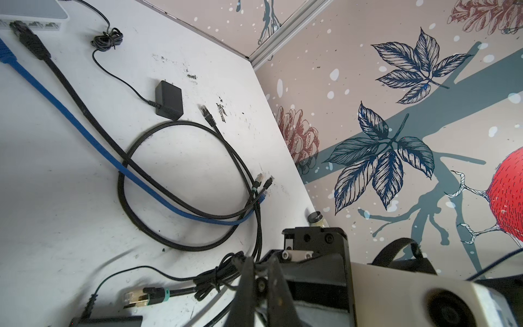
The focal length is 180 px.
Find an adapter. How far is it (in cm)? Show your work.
Pixel: (167, 93)
Opposite edges: (168, 83), (169, 118)
Size in the image = √((169 - 168)² + (118 - 83)²) = 35 px
Physical size ≈ 5.5 cm
Depth = focal length · physical size / size in the image = 180 · 5.5 / 35 = 28.3 cm
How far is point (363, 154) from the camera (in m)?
0.609
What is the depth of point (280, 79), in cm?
72.2
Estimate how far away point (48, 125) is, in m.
0.189
